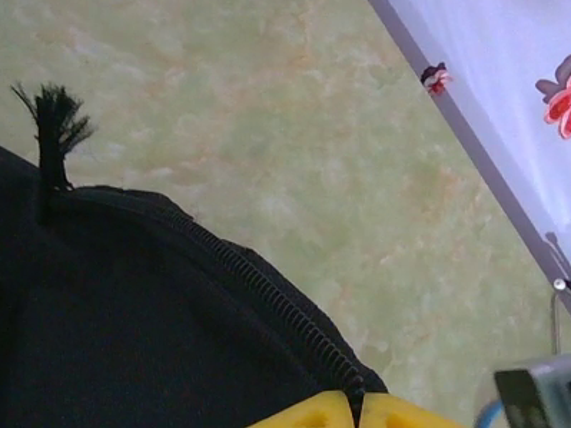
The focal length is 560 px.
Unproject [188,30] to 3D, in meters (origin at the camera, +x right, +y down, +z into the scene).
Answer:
(-0.078, -0.150, 0.470)

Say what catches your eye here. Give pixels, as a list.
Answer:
- zipper (274, 299)

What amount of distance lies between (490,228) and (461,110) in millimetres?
166

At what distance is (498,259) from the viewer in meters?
0.578

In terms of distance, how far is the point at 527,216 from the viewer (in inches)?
26.22

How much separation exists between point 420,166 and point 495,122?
154 millimetres

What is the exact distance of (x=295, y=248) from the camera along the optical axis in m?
0.439

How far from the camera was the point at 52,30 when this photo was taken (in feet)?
1.322

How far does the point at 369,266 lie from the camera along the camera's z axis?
47.4 cm

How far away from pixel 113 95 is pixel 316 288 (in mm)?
203

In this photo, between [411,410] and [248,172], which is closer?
[411,410]

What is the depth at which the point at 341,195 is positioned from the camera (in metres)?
0.490

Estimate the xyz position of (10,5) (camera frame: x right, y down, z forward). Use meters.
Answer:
(-0.182, -0.139, 0.395)

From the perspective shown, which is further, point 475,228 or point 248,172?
point 475,228

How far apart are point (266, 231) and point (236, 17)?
0.668ft

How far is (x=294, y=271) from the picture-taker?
43.0 centimetres

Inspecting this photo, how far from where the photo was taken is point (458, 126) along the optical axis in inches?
26.06

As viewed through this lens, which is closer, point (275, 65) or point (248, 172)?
point (248, 172)
